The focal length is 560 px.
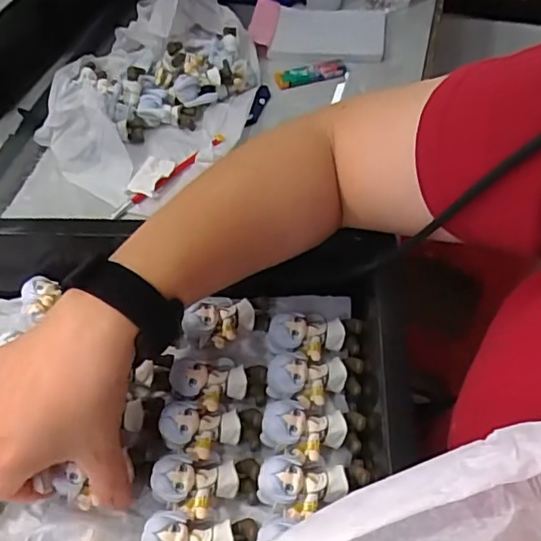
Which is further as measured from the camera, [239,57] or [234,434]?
[239,57]

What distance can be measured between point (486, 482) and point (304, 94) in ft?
1.56

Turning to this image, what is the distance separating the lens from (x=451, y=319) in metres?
0.37

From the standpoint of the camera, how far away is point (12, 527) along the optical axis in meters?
0.31

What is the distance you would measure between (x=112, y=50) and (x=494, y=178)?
48.5 cm

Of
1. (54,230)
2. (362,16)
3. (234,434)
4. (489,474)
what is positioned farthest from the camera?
(362,16)

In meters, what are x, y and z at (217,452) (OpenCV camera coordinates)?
(-0.033, 0.115, 0.344)

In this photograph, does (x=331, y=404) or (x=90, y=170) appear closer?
(x=331, y=404)

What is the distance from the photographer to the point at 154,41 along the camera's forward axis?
58.6cm

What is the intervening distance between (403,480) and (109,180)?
42.3 cm

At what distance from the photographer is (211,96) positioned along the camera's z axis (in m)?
0.56

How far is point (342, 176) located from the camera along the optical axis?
0.34m

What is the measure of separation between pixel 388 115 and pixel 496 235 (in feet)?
0.31

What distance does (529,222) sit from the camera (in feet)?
0.89

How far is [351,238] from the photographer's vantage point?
1.227 ft

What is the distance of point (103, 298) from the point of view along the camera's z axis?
26.9 centimetres

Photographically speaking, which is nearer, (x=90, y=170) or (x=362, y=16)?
(x=90, y=170)

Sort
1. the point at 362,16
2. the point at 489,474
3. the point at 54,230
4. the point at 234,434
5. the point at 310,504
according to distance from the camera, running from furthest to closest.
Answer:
the point at 362,16
the point at 54,230
the point at 234,434
the point at 310,504
the point at 489,474

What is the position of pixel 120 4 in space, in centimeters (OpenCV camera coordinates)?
(-16.9, -29.7, 64.3)

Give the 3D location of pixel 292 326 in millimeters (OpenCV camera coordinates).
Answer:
(14, 38, 376)

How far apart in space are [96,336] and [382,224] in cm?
18.5

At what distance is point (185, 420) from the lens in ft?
1.09

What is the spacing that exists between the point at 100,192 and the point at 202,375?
0.828 feet
